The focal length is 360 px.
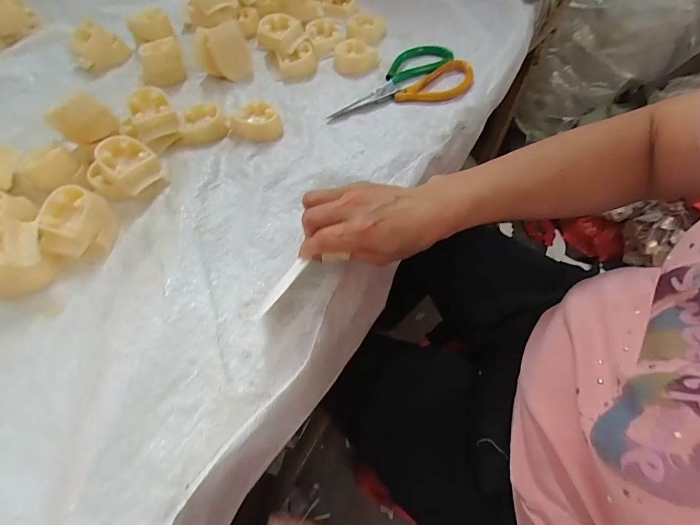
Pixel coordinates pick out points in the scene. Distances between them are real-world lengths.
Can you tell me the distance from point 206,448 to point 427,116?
1.318 ft

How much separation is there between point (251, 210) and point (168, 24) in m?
0.359

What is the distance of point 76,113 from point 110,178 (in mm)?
90

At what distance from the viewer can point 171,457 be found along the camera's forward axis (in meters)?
0.253

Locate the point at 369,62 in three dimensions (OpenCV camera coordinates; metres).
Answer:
(0.026, -0.269, 0.484)

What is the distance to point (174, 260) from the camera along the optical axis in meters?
0.323

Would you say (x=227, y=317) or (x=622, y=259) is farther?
(x=622, y=259)

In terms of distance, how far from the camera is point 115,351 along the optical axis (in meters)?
0.286

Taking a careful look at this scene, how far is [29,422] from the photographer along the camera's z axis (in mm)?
269

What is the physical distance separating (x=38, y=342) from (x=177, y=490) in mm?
181

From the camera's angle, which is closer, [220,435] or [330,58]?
[220,435]

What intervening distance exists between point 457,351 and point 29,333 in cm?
44.9

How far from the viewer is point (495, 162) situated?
30.7cm

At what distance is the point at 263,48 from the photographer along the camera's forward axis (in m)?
0.504

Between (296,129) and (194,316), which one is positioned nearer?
(194,316)

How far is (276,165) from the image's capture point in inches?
15.32

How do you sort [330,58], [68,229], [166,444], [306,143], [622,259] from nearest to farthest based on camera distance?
[166,444] → [68,229] → [306,143] → [330,58] → [622,259]

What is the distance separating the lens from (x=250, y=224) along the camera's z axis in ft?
1.168

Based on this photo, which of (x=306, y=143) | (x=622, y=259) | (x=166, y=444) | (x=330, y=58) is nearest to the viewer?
(x=166, y=444)

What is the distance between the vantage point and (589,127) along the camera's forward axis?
301 mm

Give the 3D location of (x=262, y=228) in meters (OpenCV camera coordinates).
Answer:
(-0.085, -0.033, 0.352)

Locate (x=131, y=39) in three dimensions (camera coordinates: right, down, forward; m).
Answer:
(-0.328, -0.334, 0.541)

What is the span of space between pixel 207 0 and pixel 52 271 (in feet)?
1.170
